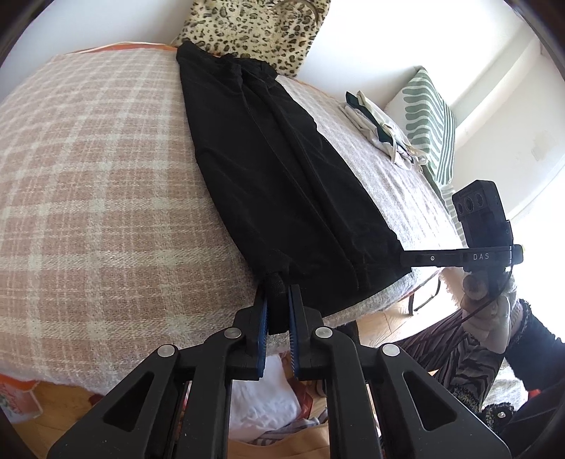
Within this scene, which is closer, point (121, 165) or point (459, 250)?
point (121, 165)

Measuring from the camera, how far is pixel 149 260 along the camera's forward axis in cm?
11.2

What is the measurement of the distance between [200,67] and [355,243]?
0.362 metres

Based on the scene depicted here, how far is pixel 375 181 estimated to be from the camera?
1.113 ft

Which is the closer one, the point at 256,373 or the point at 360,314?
the point at 256,373

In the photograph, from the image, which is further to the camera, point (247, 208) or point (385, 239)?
point (385, 239)

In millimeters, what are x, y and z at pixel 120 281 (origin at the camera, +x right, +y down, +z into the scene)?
(-89, 26, 97)

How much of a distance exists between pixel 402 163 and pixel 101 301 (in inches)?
25.90

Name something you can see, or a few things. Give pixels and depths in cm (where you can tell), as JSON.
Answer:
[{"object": "pink plaid blanket", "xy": [89, 183]}, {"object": "black garment", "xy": [275, 169], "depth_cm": 19.9}, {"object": "leopard-print cushion", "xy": [254, 29]}, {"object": "green striped pillow", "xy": [431, 120], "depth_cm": 70.9}]

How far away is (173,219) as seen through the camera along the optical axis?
13.3cm

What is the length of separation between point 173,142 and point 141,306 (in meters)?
0.144

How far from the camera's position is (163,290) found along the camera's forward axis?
10.8cm

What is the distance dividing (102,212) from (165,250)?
5.4cm

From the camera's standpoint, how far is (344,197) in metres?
0.237

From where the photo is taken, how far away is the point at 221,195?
0.156m

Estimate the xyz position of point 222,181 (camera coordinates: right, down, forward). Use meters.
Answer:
(-0.044, -0.041, 0.162)

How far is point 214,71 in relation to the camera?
27.6 centimetres

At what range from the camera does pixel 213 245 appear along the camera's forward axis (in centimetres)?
13.8
